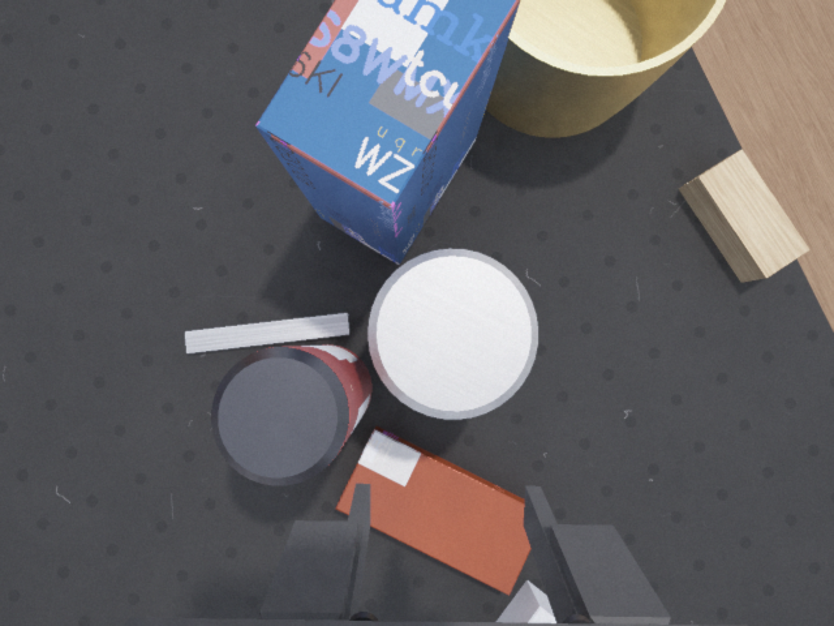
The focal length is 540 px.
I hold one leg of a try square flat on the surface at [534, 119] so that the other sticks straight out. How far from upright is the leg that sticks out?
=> 85°
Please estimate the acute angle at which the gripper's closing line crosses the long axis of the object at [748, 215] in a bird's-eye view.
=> 56°
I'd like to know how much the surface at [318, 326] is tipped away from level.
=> 0°
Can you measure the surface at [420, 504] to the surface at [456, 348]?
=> 13.1 cm
